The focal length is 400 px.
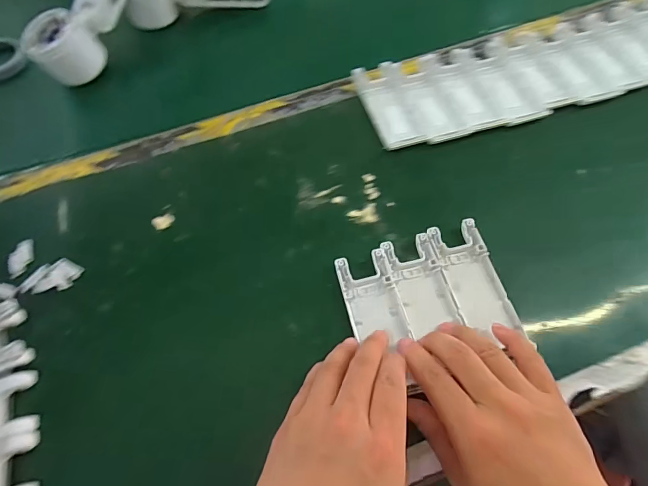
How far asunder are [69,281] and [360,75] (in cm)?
32.1

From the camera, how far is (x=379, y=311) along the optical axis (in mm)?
299

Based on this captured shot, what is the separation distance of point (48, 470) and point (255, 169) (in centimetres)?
25.9

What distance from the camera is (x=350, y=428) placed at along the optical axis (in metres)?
0.208

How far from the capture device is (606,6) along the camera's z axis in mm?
466

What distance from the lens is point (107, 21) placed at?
0.424 m

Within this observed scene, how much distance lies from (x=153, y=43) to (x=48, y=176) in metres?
0.216

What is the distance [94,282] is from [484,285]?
0.297 metres

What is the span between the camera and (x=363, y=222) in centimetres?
33.9

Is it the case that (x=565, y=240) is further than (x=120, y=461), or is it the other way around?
(x=565, y=240)

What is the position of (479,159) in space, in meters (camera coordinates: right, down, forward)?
(0.138, -0.074, 0.358)

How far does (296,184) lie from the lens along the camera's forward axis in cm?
35.4

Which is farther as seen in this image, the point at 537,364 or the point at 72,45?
the point at 72,45

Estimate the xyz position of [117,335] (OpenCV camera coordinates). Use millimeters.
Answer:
(-149, 66, 287)

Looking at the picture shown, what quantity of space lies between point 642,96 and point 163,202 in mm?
458

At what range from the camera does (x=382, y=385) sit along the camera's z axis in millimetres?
226

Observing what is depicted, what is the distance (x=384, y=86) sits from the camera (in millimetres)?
397

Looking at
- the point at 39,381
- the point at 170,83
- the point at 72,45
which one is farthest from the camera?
the point at 170,83

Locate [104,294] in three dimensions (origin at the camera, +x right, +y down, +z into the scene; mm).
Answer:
(-167, 39, 302)

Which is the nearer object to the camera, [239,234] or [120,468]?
[120,468]

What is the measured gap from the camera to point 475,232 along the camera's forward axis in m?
0.318

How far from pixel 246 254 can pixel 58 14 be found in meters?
0.327

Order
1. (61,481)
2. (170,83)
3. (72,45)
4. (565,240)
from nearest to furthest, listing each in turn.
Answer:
(61,481)
(565,240)
(72,45)
(170,83)
